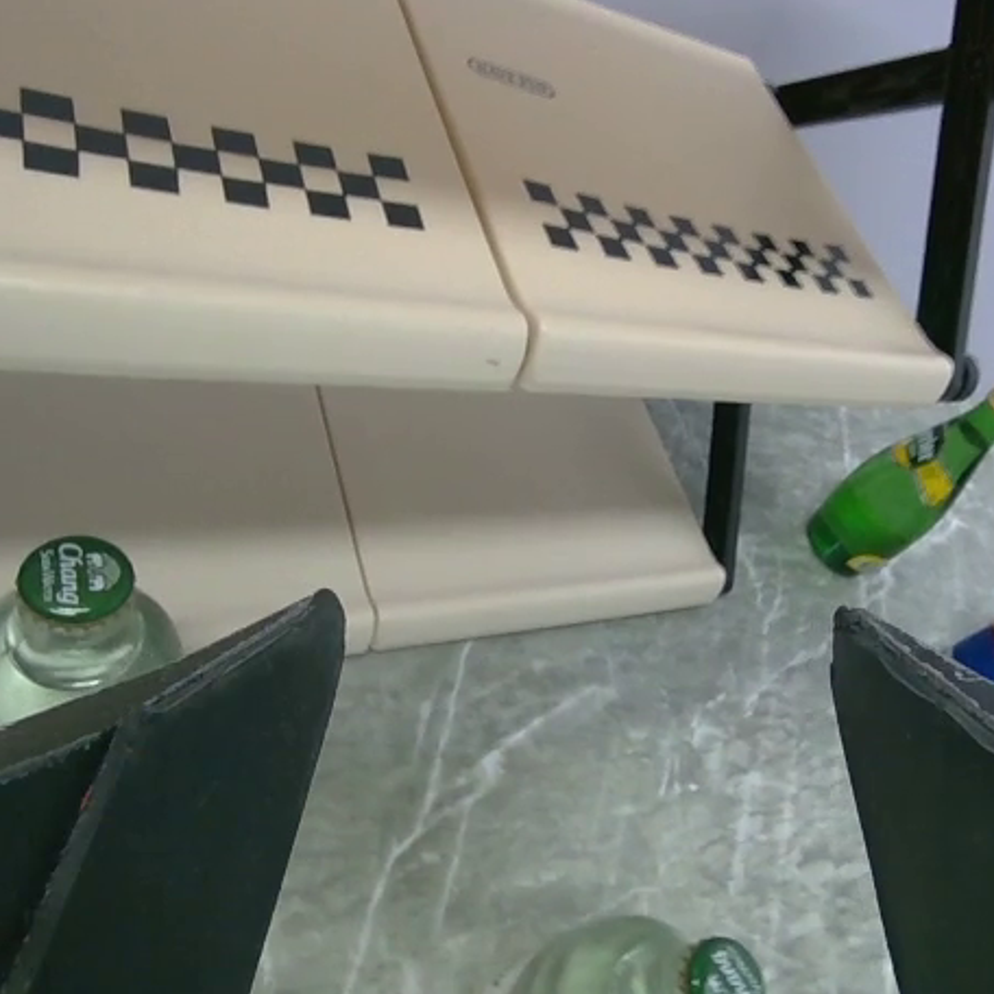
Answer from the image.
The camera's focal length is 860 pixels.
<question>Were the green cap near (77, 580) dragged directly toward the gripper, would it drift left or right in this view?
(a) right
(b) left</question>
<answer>a</answer>
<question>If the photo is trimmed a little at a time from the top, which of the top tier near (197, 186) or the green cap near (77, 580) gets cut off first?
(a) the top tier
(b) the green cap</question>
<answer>a</answer>
